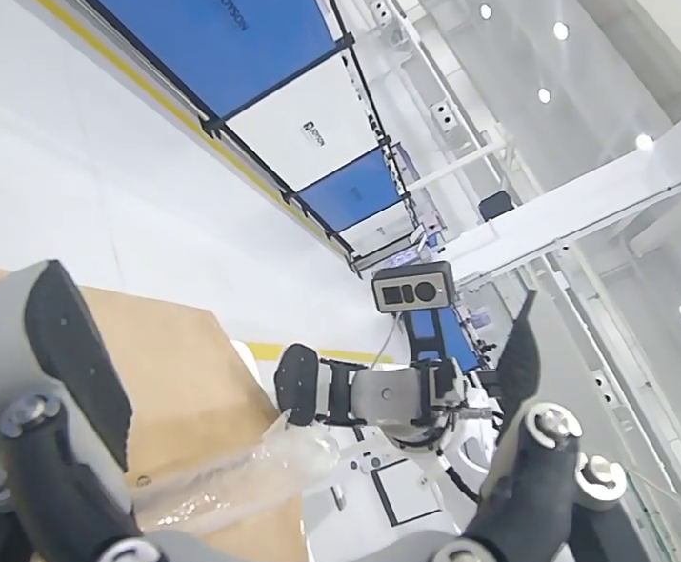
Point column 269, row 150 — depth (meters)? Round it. 3.5
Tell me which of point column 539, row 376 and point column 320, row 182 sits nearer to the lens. point column 539, row 376
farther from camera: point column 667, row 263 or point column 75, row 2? point column 667, row 263
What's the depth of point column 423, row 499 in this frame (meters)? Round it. 3.0
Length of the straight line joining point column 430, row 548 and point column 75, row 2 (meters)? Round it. 2.7
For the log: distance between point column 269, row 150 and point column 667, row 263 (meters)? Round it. 5.5
